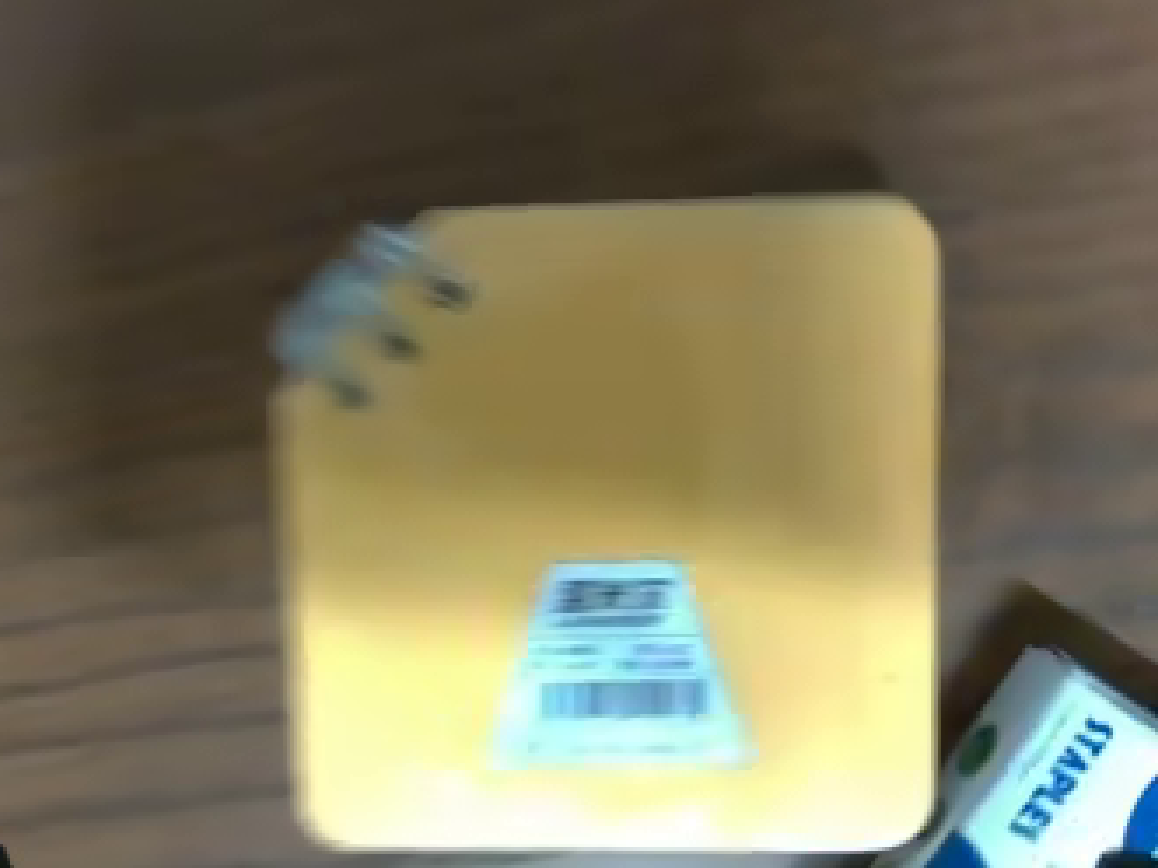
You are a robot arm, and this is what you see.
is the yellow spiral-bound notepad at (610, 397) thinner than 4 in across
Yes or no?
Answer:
yes
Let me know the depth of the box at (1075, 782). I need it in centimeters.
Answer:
13.5
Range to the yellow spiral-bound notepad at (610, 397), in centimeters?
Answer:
13.6
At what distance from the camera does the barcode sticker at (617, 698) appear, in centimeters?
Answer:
14.2
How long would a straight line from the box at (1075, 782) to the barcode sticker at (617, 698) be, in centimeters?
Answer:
5.6
